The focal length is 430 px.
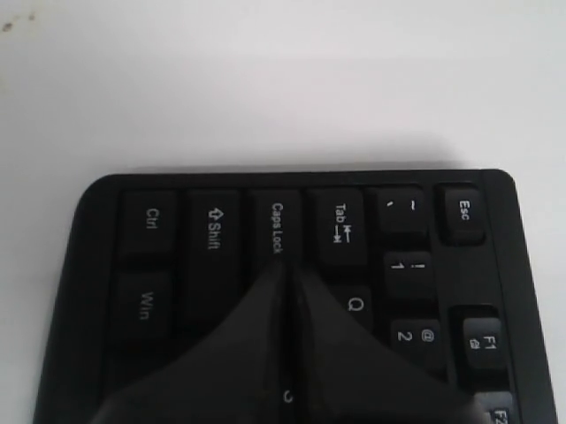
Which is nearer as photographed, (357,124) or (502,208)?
(502,208)

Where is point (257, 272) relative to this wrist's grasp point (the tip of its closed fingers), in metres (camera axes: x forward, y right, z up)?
(0.007, -0.009, 0.011)

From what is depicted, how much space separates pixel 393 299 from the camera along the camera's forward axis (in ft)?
0.413

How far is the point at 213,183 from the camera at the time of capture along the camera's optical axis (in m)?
0.138

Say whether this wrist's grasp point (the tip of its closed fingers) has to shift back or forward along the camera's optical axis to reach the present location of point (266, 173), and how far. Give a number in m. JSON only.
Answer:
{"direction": "forward", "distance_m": 0.020}

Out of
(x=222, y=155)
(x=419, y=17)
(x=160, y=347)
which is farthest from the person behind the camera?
(x=419, y=17)

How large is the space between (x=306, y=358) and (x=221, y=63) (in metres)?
0.129

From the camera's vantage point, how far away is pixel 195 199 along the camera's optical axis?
133mm

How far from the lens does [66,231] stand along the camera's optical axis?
5.78 inches

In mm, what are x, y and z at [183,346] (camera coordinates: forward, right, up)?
(122, -27, -42)

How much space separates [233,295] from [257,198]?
0.030m

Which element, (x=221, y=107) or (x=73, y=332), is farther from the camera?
(x=221, y=107)

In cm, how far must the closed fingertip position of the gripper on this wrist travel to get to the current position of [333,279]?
1.8

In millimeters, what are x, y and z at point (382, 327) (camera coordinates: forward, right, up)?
(125, 28, -38)

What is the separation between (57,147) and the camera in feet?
0.510

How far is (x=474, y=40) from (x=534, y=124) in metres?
0.042

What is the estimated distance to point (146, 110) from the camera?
16.2 cm

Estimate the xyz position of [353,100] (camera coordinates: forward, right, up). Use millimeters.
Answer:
(167, 27, 36)

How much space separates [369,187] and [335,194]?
1.1 centimetres

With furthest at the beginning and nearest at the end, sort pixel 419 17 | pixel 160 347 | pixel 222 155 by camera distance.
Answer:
1. pixel 419 17
2. pixel 222 155
3. pixel 160 347

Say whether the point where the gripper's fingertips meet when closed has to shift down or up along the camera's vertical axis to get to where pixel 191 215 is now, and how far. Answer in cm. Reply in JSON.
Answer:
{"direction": "up", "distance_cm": 2.7}

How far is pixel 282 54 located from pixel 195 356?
132 millimetres

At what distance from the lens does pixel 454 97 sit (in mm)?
170

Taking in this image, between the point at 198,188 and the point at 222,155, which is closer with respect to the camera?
the point at 198,188

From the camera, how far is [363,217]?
0.133 m

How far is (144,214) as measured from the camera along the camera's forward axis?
13.2 centimetres

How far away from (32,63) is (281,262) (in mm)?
126
